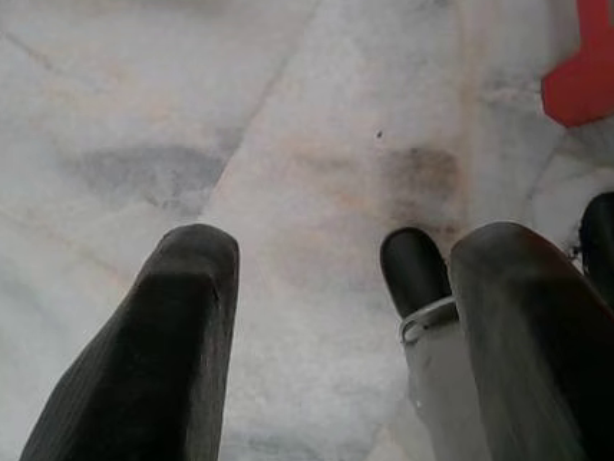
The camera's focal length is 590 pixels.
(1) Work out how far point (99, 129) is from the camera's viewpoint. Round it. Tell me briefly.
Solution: Approximately 67 centimetres.
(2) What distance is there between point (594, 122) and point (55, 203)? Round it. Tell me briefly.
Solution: ~63 centimetres
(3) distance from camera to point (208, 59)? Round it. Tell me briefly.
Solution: 65 centimetres from the camera.
